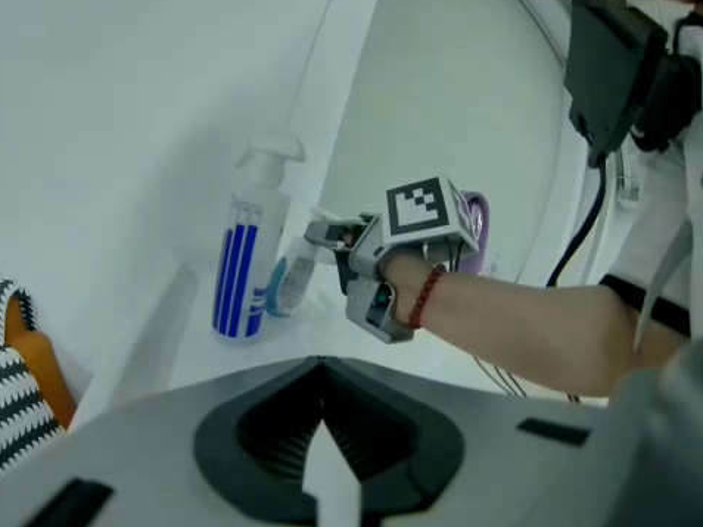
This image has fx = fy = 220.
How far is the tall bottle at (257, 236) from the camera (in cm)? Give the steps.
Real size ≈ 5.4 cm
Endpoints: (227, 228), (279, 242)
Size in the image = sqrt((279 - 227)^2 + (242 - 228)^2) = 54 px
Depth = focal length * real size / size in the image = 220 * 5.4 / 54 = 22.0 cm
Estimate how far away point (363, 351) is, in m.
0.33
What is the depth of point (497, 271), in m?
0.58
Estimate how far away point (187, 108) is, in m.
0.30
